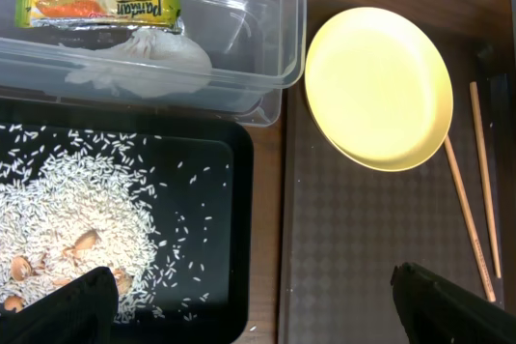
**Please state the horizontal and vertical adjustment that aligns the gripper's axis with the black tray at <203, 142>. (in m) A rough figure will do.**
You'd move 0.05 m left and 0.04 m down.

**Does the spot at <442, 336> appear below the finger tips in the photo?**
Yes.

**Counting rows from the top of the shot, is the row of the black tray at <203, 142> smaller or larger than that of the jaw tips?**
The row number is smaller for the black tray at <203, 142>.

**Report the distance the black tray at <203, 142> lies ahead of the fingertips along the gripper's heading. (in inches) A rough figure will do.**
Close to 8 in.

